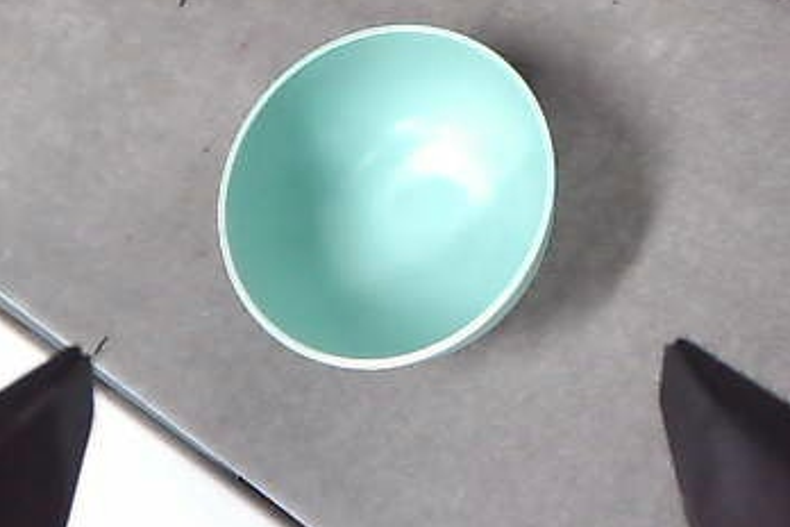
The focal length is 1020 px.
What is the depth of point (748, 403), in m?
0.103
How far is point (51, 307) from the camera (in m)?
0.440
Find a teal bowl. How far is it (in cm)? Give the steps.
Pixel: (387, 203)
Edges: (371, 369), (402, 25)
Apparent size = sqrt((402 - 371)**2 + (369 - 25)**2) = 345 px
True size ~ 12.1 cm
Depth = focal length * true size / apparent size = 1020 * 12.1 / 345 = 35.8 cm
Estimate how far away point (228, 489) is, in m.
0.382
